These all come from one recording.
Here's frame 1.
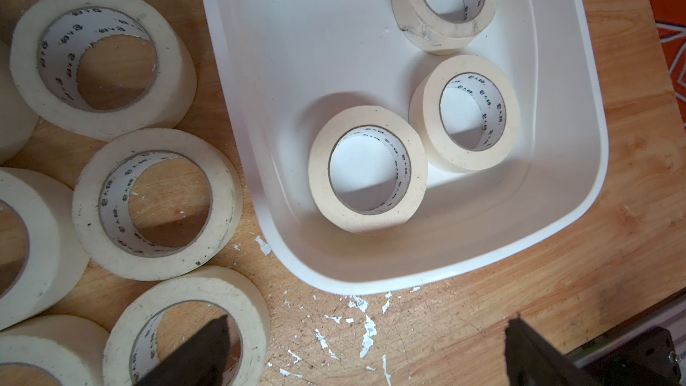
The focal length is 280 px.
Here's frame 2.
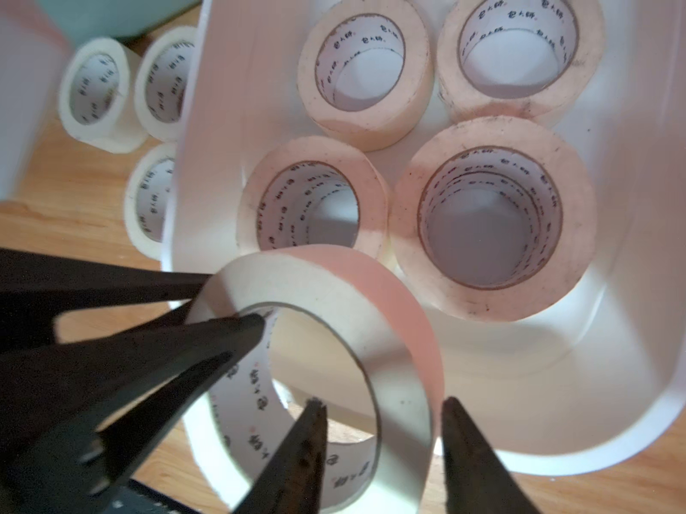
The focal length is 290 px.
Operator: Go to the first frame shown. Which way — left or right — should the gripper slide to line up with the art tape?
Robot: left
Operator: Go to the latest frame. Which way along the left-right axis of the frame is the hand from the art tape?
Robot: right
